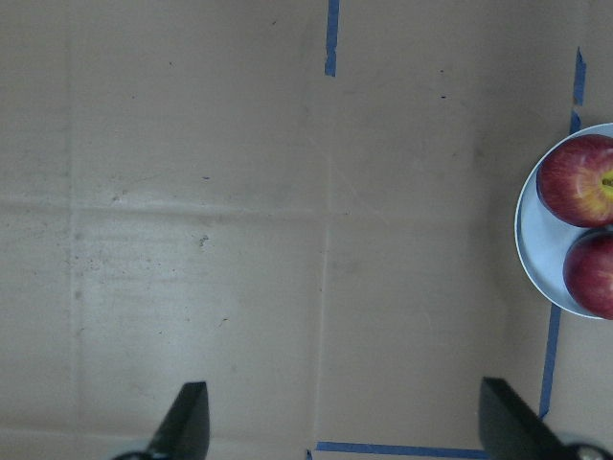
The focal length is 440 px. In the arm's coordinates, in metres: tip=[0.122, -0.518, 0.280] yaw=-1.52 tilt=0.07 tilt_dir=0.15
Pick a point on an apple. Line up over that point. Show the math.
Apple: pixel (576, 172)
Going straight down, the gripper lands at: (325, 280)
Gap right in the picture ≈ 0.200 m
Gap up in the picture ≈ 0.092 m
Picture right, in the arm's axes = (cos(yaw), sin(yaw)) = (cos(-1.52), sin(-1.52)) = (0.051, -0.999)
Picture up, in the arm's axes = (-sin(yaw), cos(yaw)) = (0.999, 0.051)
Move = gap right × picture right + gap up × picture up = 0.200 × (0.051, -0.999) + 0.092 × (0.999, 0.051) = (0.102, -0.195) m
New position = tip + move = (0.122, -0.518) + (0.102, -0.195) = (0.224, -0.713) m
Distance to move = √(0.102² + (-0.195)²) = 0.220 m
Lined up already (within 0.02 m)? 0.220 ≥ 0.02, so no
